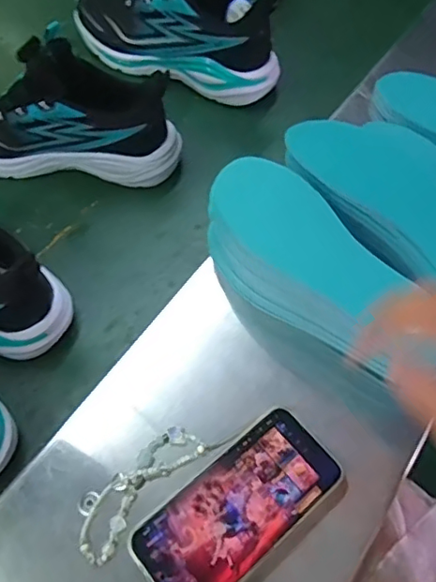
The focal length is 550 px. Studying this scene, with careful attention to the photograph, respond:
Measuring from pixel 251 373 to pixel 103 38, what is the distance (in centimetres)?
45.6

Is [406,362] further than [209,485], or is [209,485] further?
[209,485]

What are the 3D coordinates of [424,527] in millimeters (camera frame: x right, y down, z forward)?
(198, 226, 535)

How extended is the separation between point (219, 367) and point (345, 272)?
131mm

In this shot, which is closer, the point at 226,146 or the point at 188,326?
the point at 188,326

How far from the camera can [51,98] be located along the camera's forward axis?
20.13 inches

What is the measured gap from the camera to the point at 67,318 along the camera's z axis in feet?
1.611

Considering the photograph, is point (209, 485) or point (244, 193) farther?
point (244, 193)

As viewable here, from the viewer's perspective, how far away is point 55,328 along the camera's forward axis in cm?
48.0

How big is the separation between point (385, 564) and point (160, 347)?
0.927 feet

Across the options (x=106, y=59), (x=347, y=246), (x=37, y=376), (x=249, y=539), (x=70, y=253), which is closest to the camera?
(x=249, y=539)

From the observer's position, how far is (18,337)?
1.532 ft

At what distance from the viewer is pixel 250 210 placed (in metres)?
0.447

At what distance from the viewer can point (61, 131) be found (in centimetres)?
53.9

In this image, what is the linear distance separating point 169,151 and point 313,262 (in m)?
0.236

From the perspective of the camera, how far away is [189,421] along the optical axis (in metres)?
0.438

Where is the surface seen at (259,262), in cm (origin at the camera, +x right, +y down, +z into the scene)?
(3.2, -2.2, 43.5)

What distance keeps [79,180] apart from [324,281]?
0.312m

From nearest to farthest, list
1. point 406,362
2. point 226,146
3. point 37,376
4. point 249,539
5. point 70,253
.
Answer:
point 406,362, point 249,539, point 37,376, point 70,253, point 226,146

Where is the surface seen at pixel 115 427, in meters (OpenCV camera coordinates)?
(-0.080, 0.107, 0.438)

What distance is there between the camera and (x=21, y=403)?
474 mm

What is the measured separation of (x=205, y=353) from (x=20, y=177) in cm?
29.9

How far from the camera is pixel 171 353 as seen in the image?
18.70 inches
